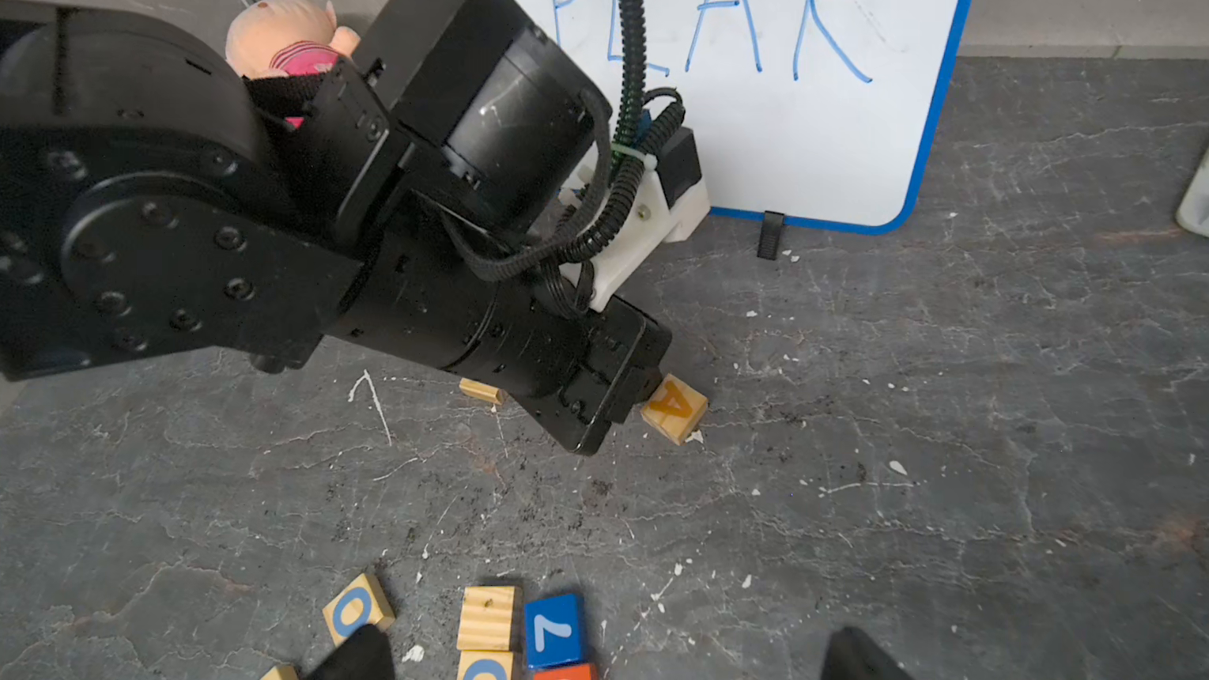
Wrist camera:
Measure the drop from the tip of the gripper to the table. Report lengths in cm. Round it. 20 cm.
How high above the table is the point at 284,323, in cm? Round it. 21 cm.
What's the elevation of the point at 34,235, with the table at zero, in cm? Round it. 26 cm.
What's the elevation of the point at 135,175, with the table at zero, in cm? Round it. 25 cm.
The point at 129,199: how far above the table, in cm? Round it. 25 cm.
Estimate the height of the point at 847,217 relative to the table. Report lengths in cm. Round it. 3 cm.
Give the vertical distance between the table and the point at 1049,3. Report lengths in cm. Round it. 2 cm.
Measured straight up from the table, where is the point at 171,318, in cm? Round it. 23 cm.
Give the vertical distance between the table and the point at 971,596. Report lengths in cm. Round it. 0 cm.
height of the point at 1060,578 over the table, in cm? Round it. 0 cm.
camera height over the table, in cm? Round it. 31 cm.
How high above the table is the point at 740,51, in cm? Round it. 11 cm.
